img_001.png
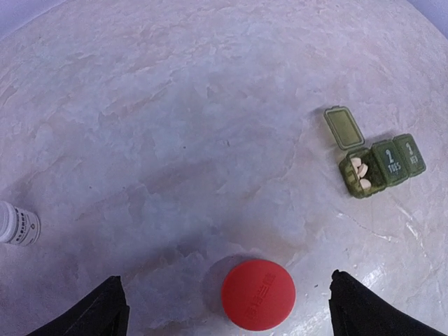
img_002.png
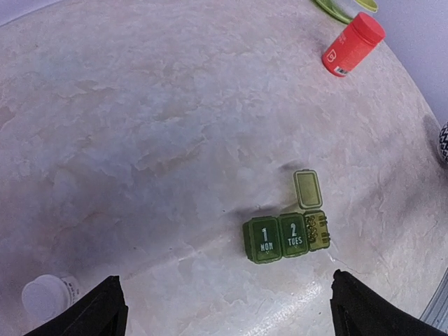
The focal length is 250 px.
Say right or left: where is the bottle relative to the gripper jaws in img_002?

Right

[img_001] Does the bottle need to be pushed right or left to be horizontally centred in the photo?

Right

